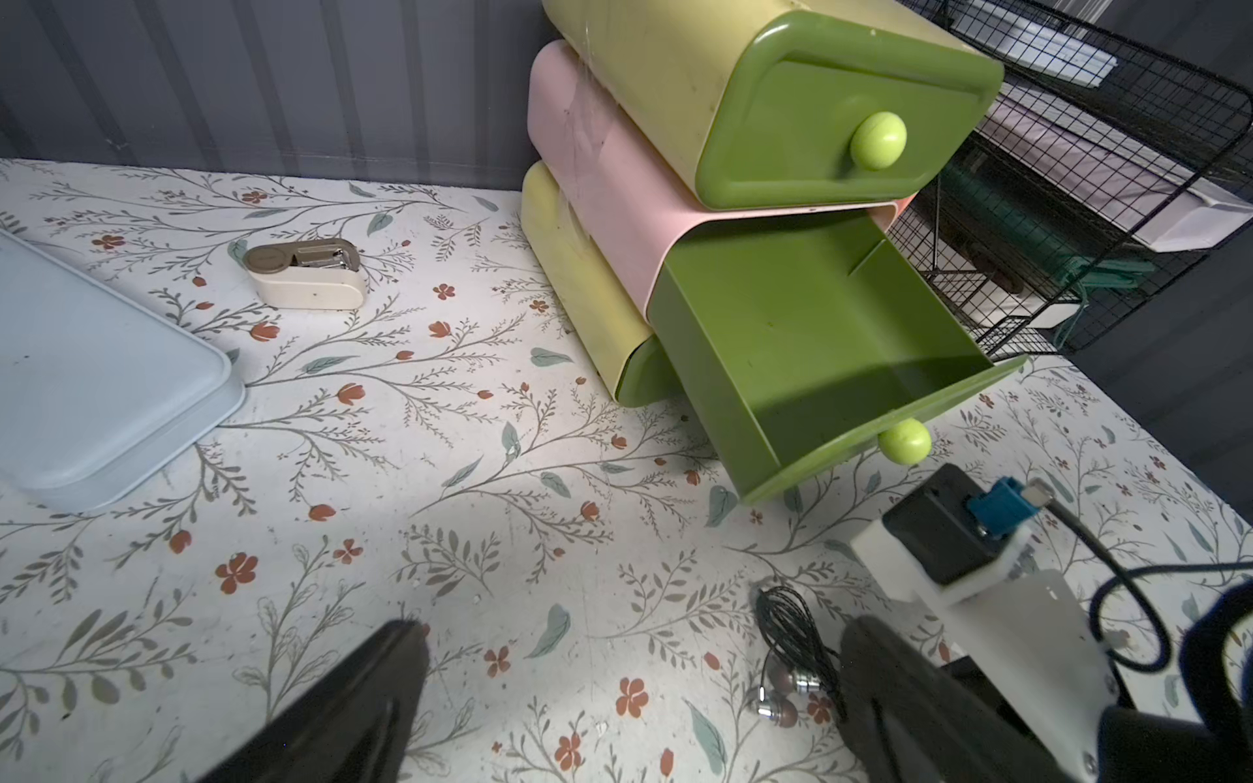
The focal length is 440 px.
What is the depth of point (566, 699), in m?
0.209
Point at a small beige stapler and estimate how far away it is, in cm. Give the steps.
Pixel: (305, 275)
Edge pixels: (304, 240), (304, 309)
Apparent span = 309 − 240 = 69 px
Real span ≈ 4.6 cm
Depth = focal length × real span / apparent span = 440 × 4.6 / 69 = 29.3 cm
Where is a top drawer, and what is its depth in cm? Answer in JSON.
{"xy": [847, 108], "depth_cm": 20.1}
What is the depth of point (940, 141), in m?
0.252
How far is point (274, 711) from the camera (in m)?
0.182
